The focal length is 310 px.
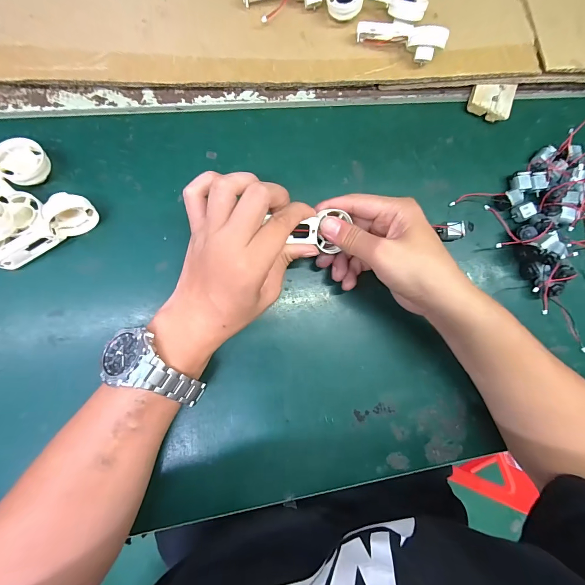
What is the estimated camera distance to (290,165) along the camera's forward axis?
335mm

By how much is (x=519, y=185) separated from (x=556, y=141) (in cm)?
7.6

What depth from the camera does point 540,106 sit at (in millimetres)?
384

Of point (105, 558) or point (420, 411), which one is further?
point (420, 411)

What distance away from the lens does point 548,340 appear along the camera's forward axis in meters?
0.351

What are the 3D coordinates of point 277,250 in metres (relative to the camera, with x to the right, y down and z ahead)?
(-0.011, -0.032, 0.237)

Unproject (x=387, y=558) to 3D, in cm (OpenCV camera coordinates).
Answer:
(6.7, 18.6, 21.8)

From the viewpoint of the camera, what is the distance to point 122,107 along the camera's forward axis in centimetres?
31.6

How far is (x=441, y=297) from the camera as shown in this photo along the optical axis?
0.240 metres

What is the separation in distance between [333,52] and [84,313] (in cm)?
37.5

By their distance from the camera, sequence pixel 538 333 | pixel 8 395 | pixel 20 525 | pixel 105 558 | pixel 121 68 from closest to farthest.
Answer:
pixel 20 525 < pixel 105 558 < pixel 8 395 < pixel 121 68 < pixel 538 333

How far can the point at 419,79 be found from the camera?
13.55 inches

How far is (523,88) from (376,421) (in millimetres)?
438

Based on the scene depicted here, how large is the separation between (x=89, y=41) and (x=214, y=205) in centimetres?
25.6

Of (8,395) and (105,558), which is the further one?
(8,395)

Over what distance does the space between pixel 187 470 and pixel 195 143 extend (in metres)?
0.319

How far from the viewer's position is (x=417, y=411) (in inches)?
12.75

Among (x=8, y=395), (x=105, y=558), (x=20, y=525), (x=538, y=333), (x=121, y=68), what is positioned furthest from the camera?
(x=538, y=333)

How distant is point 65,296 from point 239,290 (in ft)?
0.606

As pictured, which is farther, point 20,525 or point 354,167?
point 354,167

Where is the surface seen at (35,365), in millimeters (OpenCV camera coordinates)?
(-229, 65, 277)

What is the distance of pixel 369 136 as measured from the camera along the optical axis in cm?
34.9

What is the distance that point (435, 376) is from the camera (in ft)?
1.078
